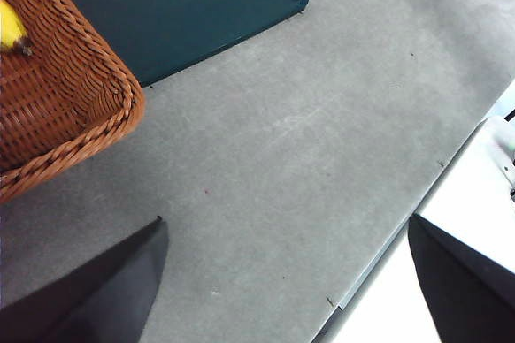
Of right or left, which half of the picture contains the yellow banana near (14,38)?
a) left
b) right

a) left

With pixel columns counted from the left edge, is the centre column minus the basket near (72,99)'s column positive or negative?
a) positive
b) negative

a) positive

